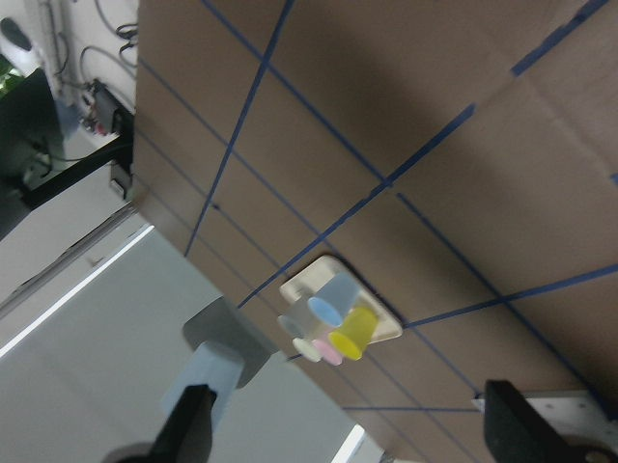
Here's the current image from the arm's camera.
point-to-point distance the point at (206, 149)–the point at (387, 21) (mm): 515
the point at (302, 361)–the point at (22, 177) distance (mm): 918
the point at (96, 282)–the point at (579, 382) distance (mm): 2097
